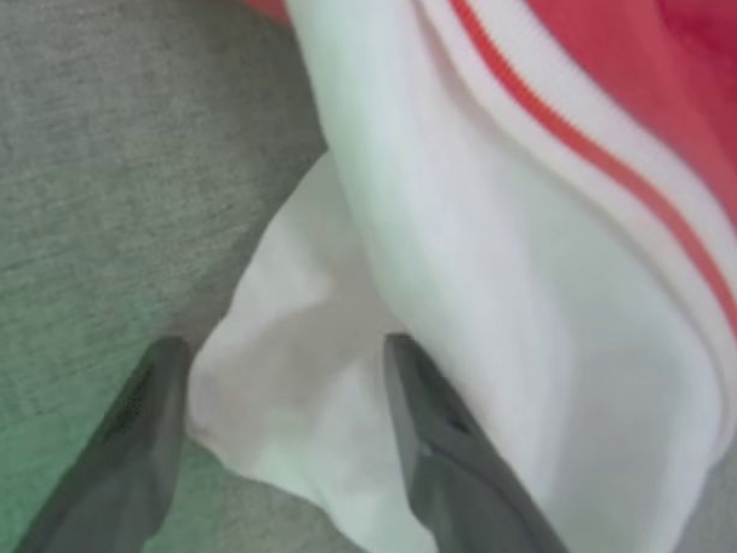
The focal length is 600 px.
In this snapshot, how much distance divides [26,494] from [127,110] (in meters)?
0.080

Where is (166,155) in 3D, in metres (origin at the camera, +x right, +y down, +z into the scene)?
(-0.043, -0.025, 0.121)

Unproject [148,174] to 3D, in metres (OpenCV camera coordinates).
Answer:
(-0.046, -0.021, 0.120)

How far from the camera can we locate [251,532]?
0.132 metres

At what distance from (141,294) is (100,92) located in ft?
0.139

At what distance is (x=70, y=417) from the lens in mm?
114

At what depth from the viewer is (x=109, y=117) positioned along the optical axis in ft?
0.380

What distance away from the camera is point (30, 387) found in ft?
0.365

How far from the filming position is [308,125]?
0.131m

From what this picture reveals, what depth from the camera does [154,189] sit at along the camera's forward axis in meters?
0.121

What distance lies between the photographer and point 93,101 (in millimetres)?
114

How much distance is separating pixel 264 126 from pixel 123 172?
0.032m

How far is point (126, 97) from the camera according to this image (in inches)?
4.58

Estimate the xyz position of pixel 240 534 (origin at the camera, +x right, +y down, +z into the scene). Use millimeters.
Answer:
(-29, 57, 131)

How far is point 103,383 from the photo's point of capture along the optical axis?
117 mm
